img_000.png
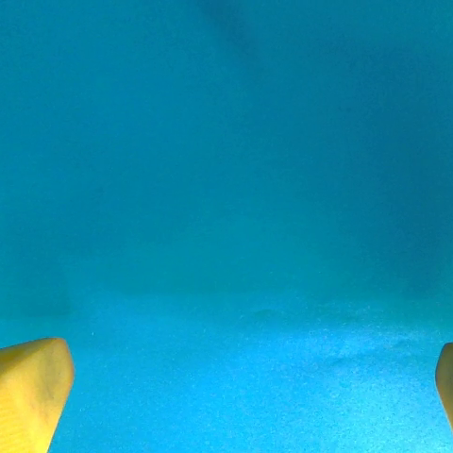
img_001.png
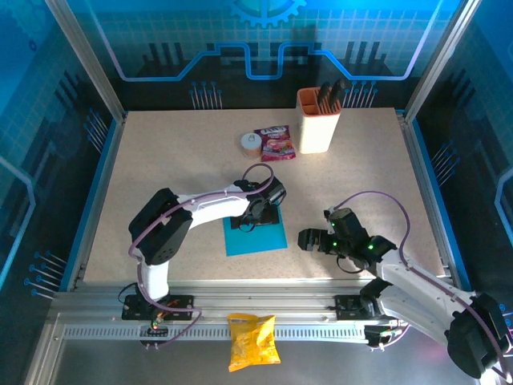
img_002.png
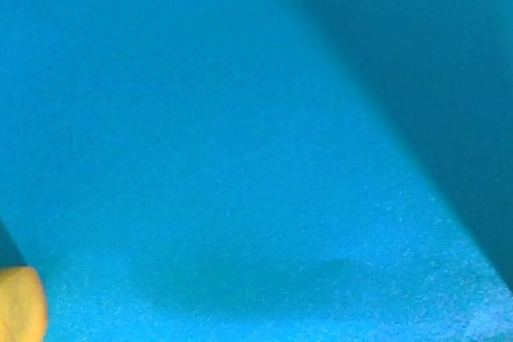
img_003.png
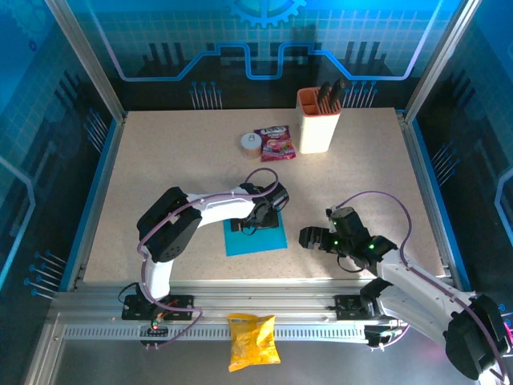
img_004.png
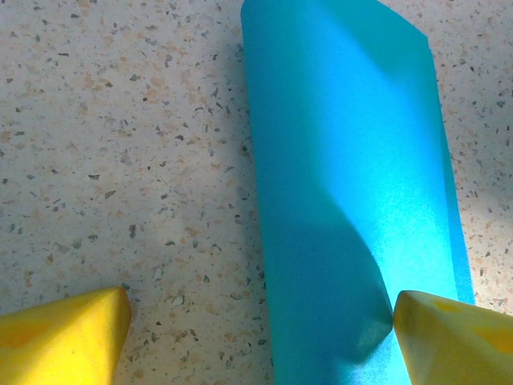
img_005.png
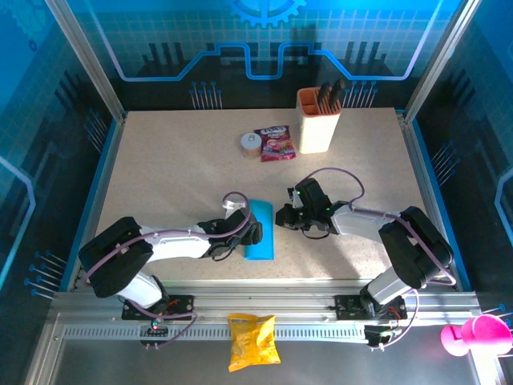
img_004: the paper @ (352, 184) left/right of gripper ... right
